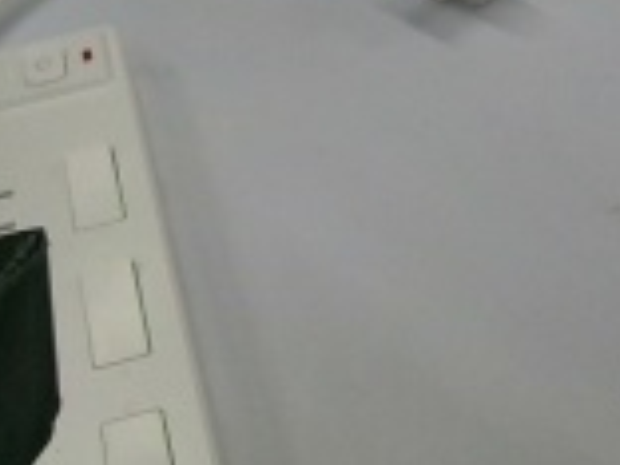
> Give an estimate of the distance between the point at <141, 9> and the strip at <113, 319>. Report lengths in centimeters. Digits only.
16.8
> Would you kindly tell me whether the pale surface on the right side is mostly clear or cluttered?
It is mostly clear.
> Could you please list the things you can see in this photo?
There is a white device with rectangular panels, a dark object at the left edge, a pale grey surface, and a small blurry object at the top edge.
> quick q: the strip at <113, 319> under 11 centimeters from the cam?
no
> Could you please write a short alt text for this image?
A blurry close-up of a white panelled device lying on a plain grey surface, partly covered by something dark at the left.
